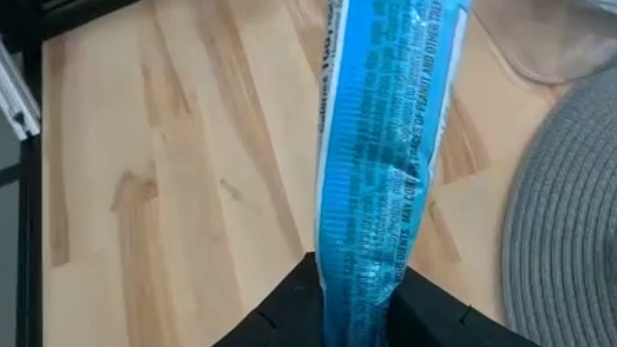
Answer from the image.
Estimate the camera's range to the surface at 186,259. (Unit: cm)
29.8 cm.
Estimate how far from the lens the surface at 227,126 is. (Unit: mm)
342 mm.
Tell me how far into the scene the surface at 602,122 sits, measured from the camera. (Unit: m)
0.273 m.
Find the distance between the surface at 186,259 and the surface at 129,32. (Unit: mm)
235 mm.
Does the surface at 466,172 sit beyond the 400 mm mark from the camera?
No.
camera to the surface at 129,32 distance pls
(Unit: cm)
41.8 cm.
